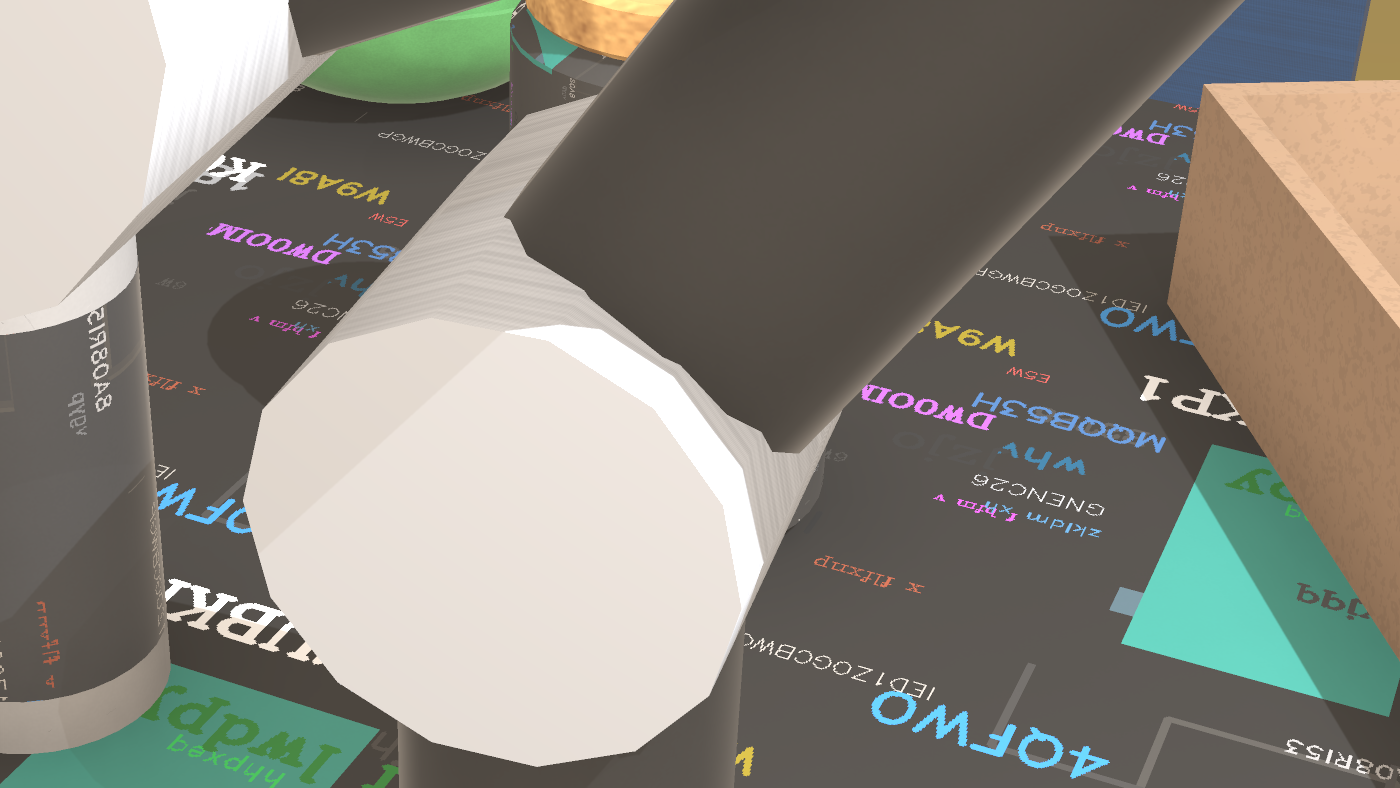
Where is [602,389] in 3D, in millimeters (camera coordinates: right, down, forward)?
(-14, -1, 346)

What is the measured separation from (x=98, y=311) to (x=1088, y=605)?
263 millimetres

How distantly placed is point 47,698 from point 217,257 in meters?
0.242

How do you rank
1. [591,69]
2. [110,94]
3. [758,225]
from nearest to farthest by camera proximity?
[110,94] → [758,225] → [591,69]

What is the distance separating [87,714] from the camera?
21.84 inches

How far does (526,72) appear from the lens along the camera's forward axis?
578 millimetres

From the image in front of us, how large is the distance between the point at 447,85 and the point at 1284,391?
31.6 centimetres

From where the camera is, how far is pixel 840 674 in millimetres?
594

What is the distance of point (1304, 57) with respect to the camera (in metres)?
2.337

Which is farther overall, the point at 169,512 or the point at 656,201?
the point at 169,512

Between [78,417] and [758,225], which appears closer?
[758,225]

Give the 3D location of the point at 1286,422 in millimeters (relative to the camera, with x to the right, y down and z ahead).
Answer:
(163, 8, 675)

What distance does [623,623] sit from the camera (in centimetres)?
36.6

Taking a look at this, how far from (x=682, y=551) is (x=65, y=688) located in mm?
242

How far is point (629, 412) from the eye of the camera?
34.7 cm

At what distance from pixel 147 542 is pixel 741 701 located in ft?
0.474

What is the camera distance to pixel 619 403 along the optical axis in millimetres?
347

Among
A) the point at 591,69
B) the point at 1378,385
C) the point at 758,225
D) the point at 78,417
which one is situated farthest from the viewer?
the point at 1378,385

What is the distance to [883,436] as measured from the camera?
69.0 cm

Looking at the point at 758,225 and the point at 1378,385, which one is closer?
the point at 758,225

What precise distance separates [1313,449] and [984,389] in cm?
10.2

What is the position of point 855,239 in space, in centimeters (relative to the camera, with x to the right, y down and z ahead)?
(2.2, -2.2, 34.0)

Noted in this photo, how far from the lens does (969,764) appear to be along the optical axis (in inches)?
22.33
